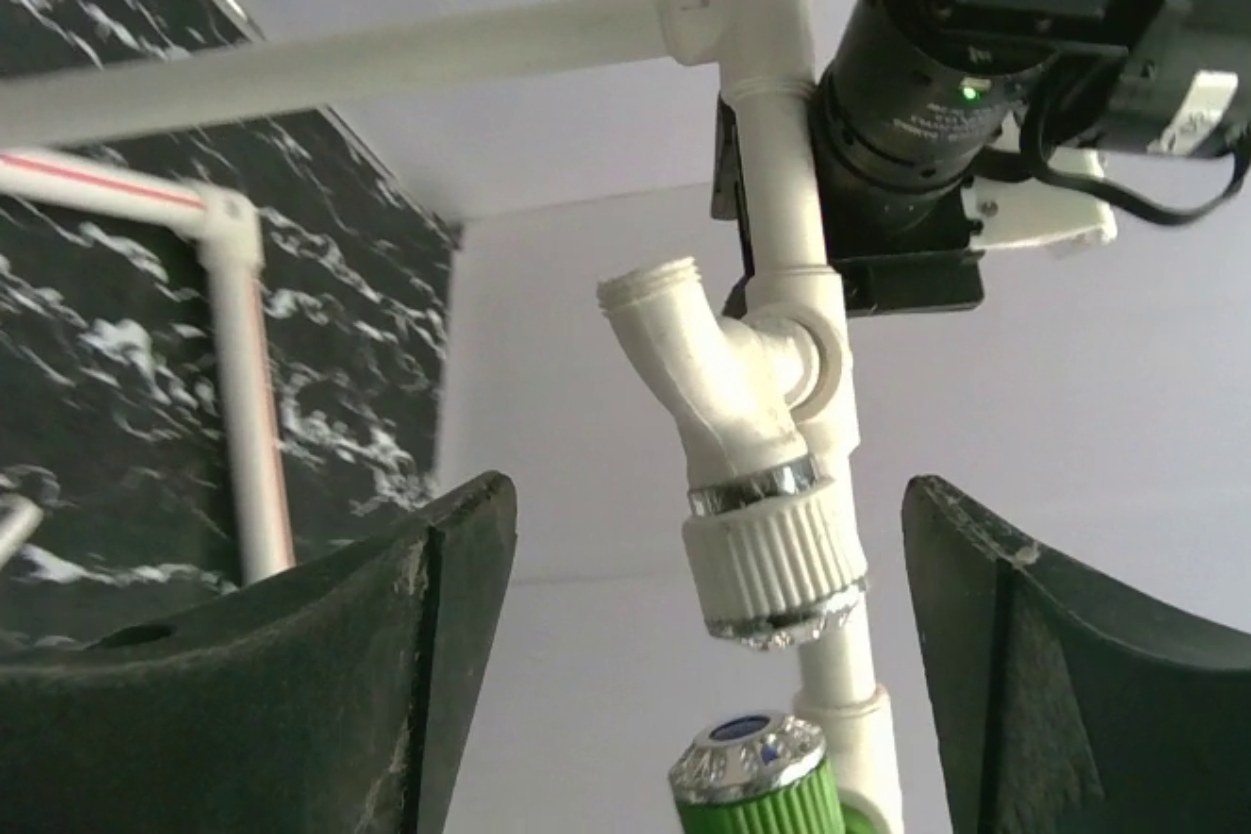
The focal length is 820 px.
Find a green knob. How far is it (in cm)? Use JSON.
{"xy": [750, 778], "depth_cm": 18.7}
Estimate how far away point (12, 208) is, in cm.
39.7
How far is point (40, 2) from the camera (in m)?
0.425
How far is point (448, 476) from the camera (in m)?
0.788
